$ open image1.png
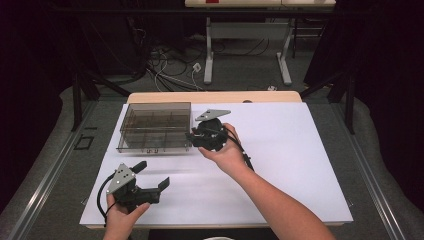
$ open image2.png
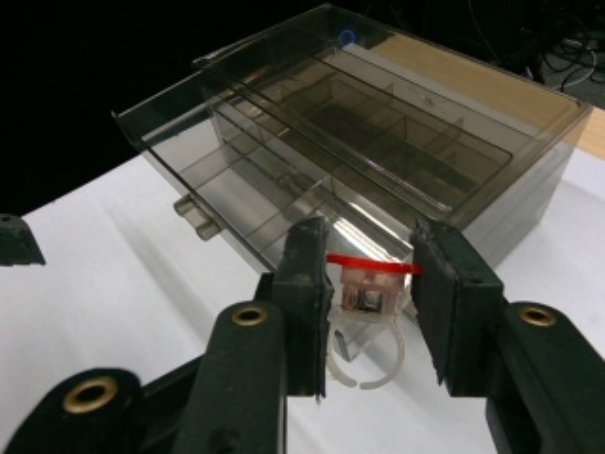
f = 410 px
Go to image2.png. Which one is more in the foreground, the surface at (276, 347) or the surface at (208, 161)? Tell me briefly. The surface at (276, 347), it seems.
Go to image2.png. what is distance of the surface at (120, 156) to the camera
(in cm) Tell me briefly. Looks like 118.8 cm.
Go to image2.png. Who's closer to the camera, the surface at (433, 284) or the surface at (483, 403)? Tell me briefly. the surface at (433, 284)
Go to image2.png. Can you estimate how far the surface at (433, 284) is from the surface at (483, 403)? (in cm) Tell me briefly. The distance is about 18.1 cm.
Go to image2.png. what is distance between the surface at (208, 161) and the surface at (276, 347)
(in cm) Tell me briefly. I get 22.3 cm.
